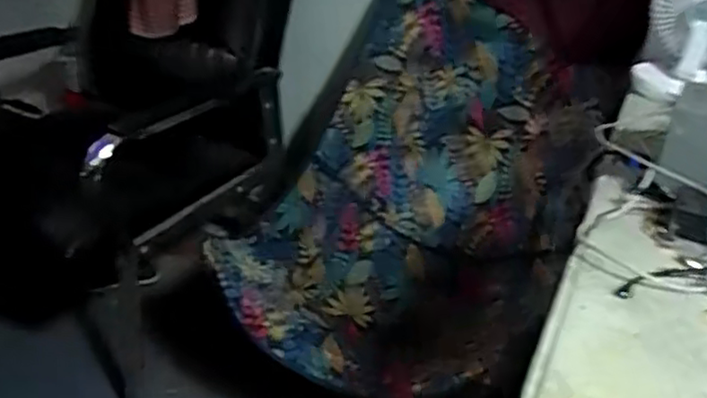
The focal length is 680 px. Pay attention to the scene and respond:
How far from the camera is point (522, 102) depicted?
1320 millimetres

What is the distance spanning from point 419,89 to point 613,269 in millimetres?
844

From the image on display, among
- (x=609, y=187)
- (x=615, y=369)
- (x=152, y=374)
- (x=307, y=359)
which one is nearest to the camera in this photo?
(x=615, y=369)

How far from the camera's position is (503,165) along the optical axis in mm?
1328

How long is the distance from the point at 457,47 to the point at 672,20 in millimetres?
491

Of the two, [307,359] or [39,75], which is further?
[39,75]

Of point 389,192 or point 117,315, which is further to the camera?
point 117,315

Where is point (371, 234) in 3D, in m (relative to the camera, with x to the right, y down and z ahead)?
(0.037, 0.069, 1.334)

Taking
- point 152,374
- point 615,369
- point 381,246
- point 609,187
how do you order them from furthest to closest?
point 152,374
point 381,246
point 609,187
point 615,369

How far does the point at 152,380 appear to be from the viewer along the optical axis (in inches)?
56.94

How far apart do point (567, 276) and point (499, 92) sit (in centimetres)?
82.1

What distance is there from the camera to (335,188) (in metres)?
1.328

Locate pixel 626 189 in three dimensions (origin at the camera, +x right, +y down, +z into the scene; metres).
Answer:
(0.282, -0.010, 0.694)

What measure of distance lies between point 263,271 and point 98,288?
0.630 metres

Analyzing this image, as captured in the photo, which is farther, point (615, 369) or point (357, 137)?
point (357, 137)

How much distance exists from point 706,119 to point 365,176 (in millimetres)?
779

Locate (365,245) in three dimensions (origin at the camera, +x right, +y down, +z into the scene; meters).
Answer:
(0.025, 0.092, 1.330)

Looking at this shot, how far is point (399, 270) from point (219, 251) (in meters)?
0.363

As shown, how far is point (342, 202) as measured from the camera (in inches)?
52.66

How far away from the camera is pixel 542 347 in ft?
1.659

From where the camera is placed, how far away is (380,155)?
1376mm

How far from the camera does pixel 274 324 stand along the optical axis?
1135 millimetres

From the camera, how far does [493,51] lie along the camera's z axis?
1337mm
